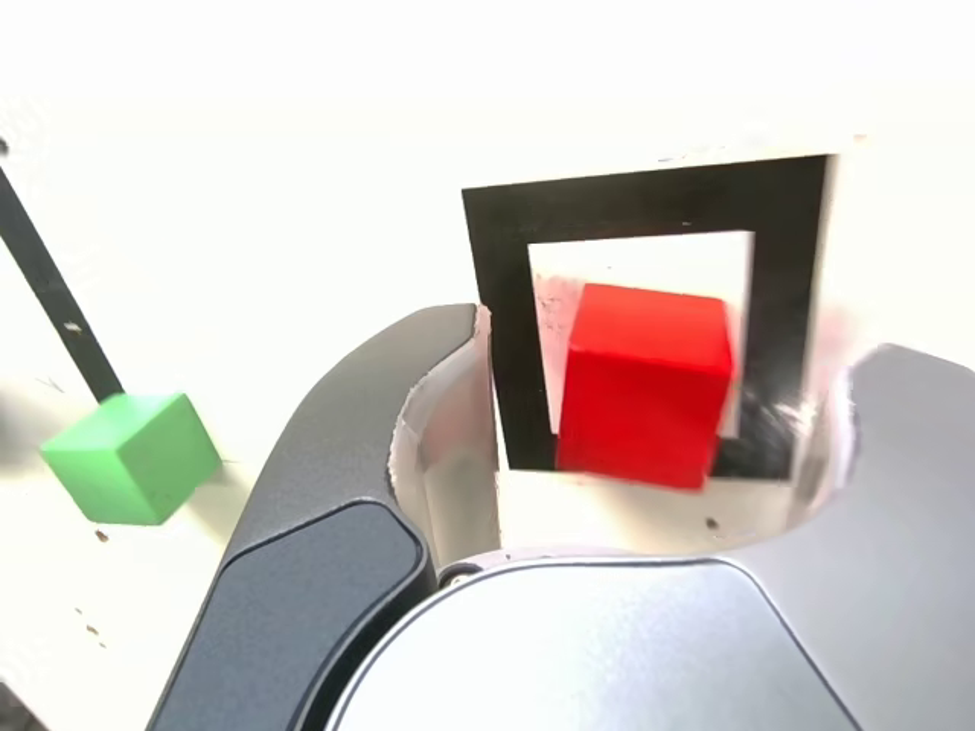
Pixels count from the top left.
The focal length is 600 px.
**Question:** Does the red cube @ <643, 379> surpass 81 millimeters in width? Reply YES or NO.
**Answer:** NO

**Question:** Give me the range from the camera to the narrow black strip. Give it in mm.
**Answer:** about 238 millimeters

**Question:** Which object has the greater depth, the green cube @ <131, 454> or the red cube @ <643, 379>?
**Answer:** the green cube

**Question:** Estimate the distance that separates the green cube @ <131, 454> and the red cube @ <643, 379>. Give it in mm.
**Answer:** about 192 millimeters

